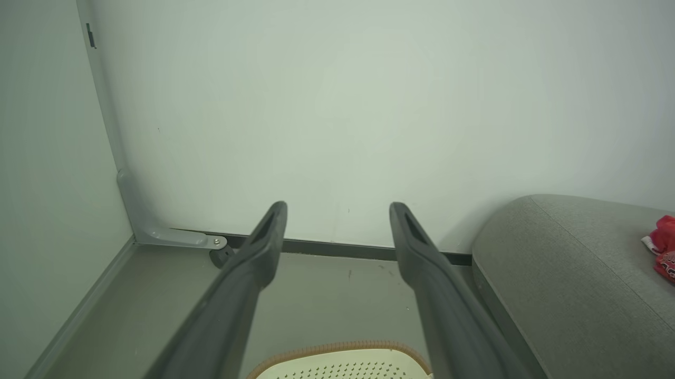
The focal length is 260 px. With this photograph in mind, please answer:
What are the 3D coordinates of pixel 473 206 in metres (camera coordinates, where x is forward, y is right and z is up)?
(0.710, 0.377, -0.013)

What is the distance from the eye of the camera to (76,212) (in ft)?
1.42

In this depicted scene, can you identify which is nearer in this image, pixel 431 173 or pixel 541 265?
pixel 541 265

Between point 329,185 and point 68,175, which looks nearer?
point 68,175

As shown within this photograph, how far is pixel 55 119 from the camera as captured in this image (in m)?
0.37

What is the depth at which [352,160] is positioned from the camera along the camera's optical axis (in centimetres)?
60.8

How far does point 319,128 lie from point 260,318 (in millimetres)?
449

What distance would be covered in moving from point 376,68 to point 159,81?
42.1 cm

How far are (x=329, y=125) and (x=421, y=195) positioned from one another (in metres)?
0.31

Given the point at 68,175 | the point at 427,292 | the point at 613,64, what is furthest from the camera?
the point at 613,64

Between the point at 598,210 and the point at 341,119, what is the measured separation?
2.011 ft

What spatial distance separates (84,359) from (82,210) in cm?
27.7

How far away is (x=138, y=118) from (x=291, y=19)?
1.213ft

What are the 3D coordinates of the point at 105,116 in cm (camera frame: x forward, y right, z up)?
(47.0, -44.4, 16.4)

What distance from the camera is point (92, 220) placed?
0.47 meters

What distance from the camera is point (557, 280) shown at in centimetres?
48.7

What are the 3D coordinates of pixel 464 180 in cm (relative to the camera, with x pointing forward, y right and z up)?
(65.9, 32.6, 5.4)

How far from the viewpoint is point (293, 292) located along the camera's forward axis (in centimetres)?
65.0

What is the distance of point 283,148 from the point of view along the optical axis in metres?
0.58

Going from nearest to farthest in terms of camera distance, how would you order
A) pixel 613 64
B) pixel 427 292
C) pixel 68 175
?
pixel 427 292
pixel 68 175
pixel 613 64

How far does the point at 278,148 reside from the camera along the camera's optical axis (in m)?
0.58

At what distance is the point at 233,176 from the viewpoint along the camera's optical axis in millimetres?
607

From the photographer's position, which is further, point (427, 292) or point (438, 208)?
point (438, 208)
